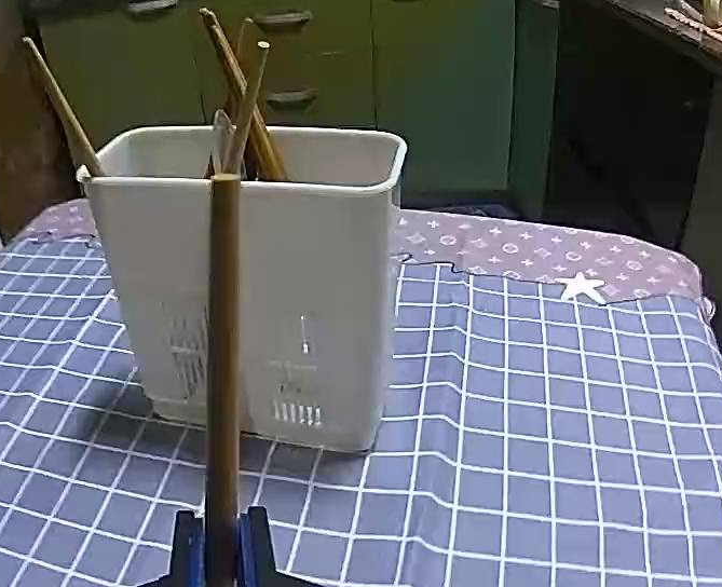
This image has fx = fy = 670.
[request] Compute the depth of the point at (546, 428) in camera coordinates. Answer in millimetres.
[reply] Around 371 millimetres.
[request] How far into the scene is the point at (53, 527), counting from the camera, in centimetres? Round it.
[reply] It's about 30 centimetres away.
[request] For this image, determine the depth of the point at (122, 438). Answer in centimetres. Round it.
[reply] Roughly 36 centimetres.
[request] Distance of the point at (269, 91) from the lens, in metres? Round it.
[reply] The camera is 1.74 metres from the point at (269, 91).
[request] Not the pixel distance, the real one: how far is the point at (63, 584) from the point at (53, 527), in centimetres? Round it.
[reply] It's about 4 centimetres.
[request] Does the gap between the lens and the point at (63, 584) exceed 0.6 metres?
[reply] No.
